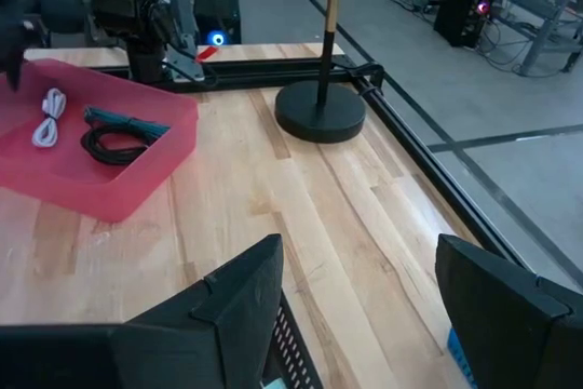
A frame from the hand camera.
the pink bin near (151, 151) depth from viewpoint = 40 cm
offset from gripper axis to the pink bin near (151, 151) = 22 cm to the left, 4 cm down
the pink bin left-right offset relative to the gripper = 22 cm to the left
